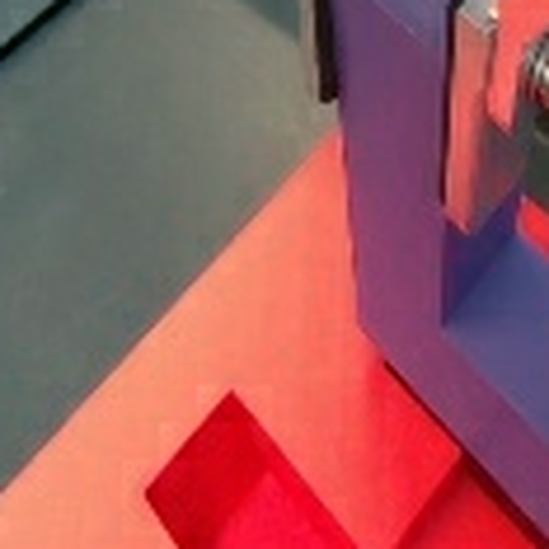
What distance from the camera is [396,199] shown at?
0.516 ft

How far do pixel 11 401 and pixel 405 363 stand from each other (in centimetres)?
18.0

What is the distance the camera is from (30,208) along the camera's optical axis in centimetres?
35.4

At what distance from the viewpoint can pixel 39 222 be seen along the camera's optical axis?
349mm

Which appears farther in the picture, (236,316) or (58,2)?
(58,2)

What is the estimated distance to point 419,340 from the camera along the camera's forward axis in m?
0.185

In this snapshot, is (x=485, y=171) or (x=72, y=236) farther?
(x=72, y=236)

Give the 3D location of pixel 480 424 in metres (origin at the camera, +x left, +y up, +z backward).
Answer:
(-0.053, -0.029, -0.182)

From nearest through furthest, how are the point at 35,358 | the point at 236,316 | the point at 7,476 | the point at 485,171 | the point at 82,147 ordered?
the point at 485,171
the point at 236,316
the point at 7,476
the point at 35,358
the point at 82,147

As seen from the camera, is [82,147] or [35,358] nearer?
[35,358]

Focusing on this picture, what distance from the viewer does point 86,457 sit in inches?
8.82

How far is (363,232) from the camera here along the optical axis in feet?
0.588

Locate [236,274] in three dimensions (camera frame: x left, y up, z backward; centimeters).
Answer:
(1.1, 0.0, -24.1)

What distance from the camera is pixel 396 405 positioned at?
0.207 metres

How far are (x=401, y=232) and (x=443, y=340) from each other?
0.088ft

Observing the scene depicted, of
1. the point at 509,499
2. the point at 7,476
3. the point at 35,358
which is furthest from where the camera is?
the point at 35,358

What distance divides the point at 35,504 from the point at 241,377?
6.5cm

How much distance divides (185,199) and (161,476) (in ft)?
0.447

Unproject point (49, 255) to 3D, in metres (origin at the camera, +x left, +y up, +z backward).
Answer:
(0.098, 0.006, -0.338)

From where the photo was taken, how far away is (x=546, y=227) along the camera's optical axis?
220mm

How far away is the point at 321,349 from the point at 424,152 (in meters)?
0.090

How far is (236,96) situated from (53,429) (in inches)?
5.56

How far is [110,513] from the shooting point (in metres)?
0.214
